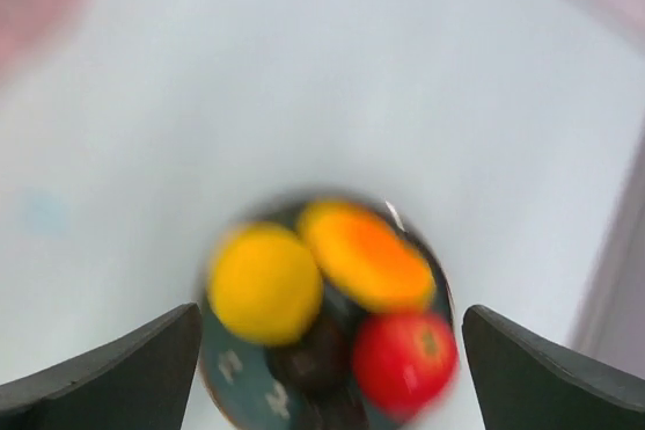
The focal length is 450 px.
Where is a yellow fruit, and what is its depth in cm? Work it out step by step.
Pixel: (264, 281)
Edges: (240, 336), (292, 232)
Apparent size = √((292 - 240)² + (336 - 232)²) = 116 px
Physical size ≈ 8.1 cm
Depth = focal length · physical size / apparent size = 450 · 8.1 / 116 = 31.4 cm
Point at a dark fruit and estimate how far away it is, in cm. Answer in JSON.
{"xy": [331, 427], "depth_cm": 33.1}
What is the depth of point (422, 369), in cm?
31.4
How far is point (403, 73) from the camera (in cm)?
43.7
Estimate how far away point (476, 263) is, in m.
0.428
